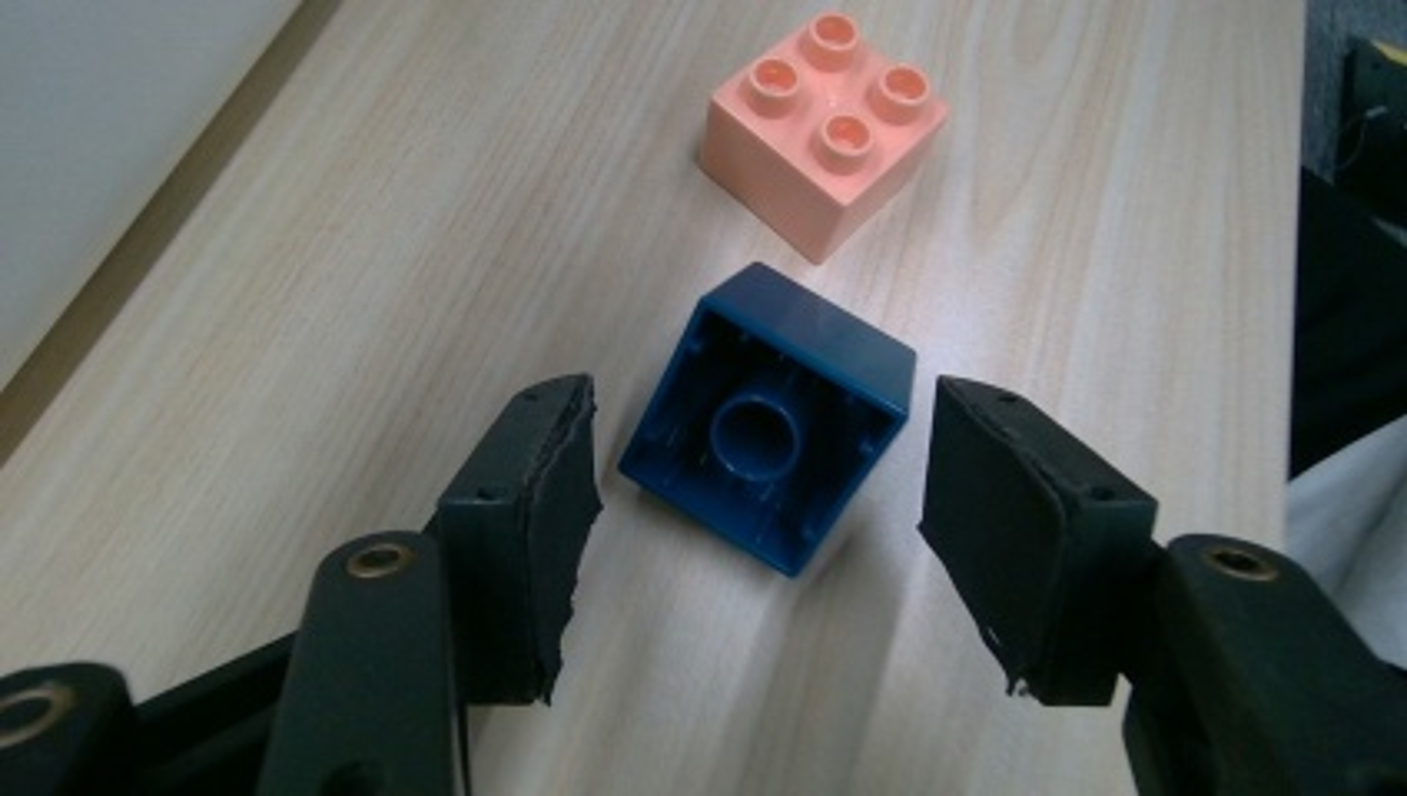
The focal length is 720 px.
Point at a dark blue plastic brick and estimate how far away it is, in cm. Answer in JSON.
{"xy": [778, 406], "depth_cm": 8.8}
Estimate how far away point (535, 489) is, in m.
0.073
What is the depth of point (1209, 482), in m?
0.130
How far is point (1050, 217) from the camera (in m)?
0.148
